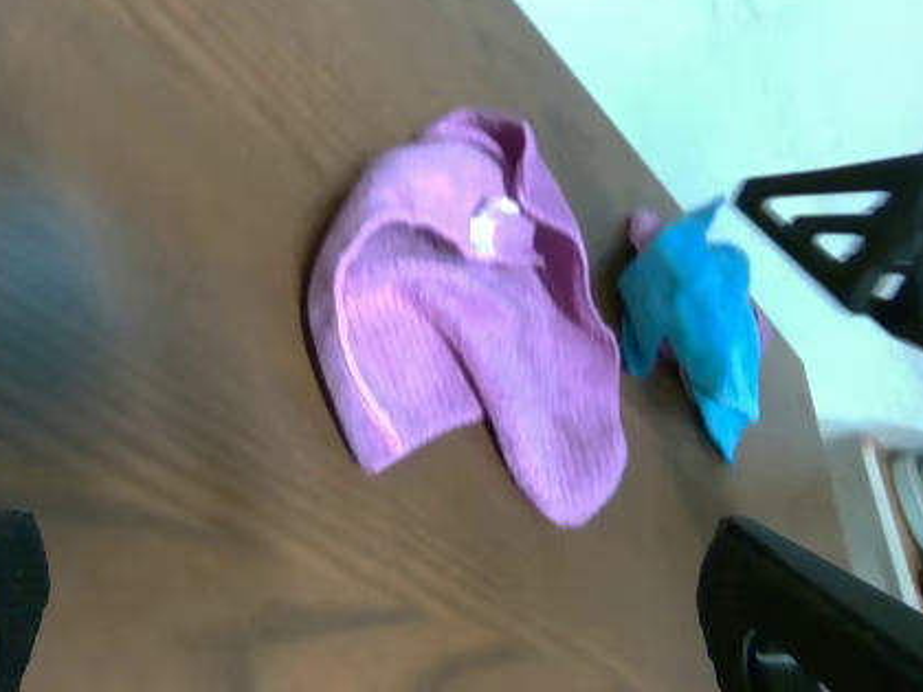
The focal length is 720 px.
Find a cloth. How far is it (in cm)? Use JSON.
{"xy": [684, 284], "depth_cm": 60.3}
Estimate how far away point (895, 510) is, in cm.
116.5
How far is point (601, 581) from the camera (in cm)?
43.0
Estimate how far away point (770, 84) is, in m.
0.732
